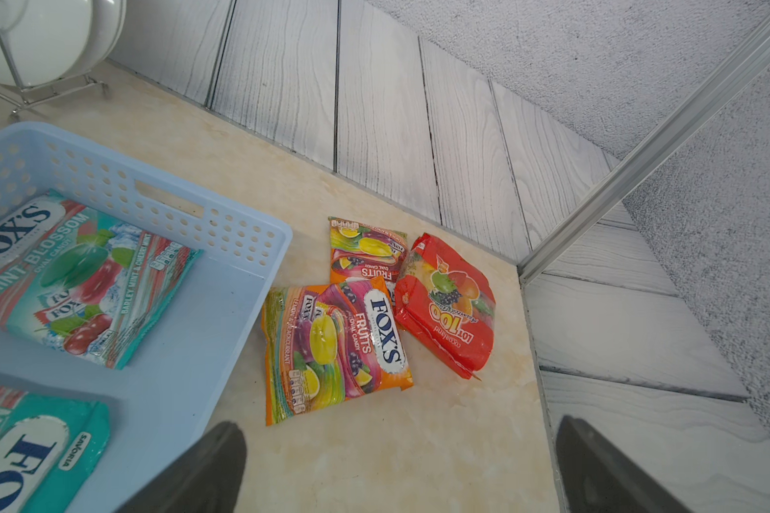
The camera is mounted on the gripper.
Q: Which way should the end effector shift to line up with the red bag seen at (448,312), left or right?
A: right
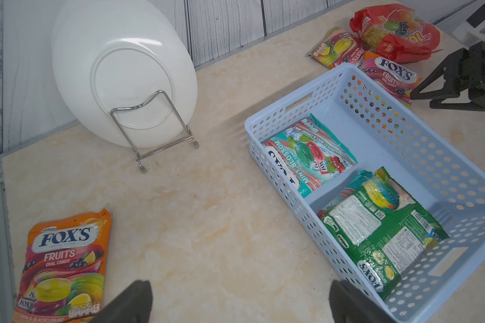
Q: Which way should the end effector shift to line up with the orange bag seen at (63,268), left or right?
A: left
